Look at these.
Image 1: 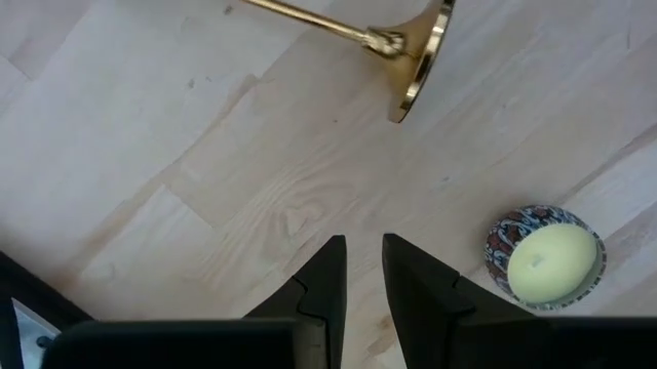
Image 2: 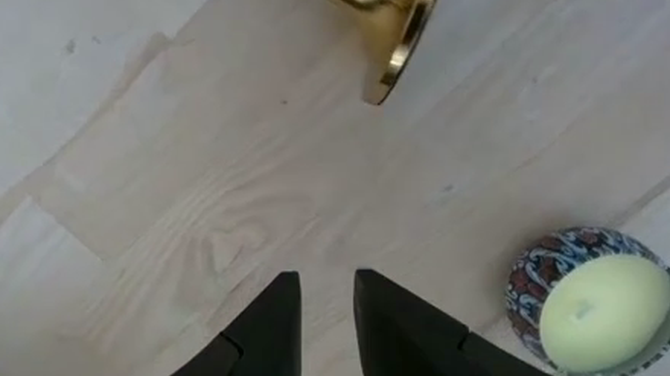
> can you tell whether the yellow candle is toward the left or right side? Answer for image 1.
right
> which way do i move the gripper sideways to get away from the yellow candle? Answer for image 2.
left
